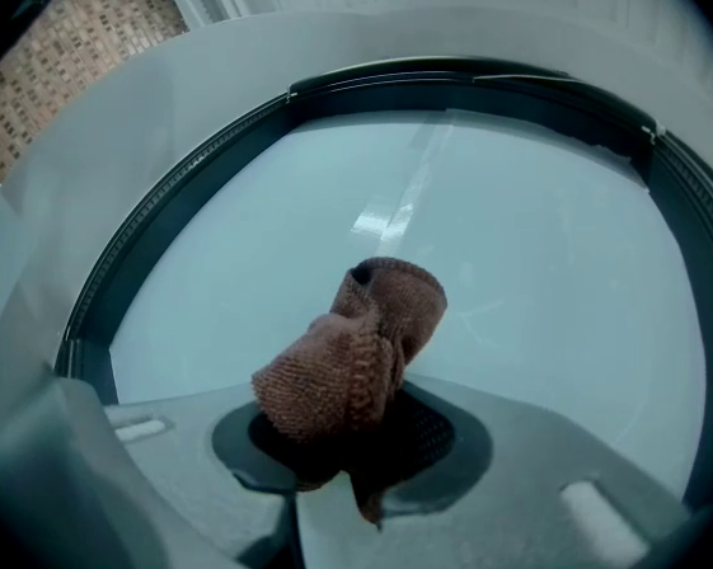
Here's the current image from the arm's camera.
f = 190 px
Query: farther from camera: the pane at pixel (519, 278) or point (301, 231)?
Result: I'd go with point (301, 231).
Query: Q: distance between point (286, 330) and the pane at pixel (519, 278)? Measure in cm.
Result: Straight line: 18.1 cm.
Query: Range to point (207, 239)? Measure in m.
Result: It's roughly 0.241 m from the lens.
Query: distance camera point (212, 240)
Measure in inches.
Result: It's 9.2 in away.
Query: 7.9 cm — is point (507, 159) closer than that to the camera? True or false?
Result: False
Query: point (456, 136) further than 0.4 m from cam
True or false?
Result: False
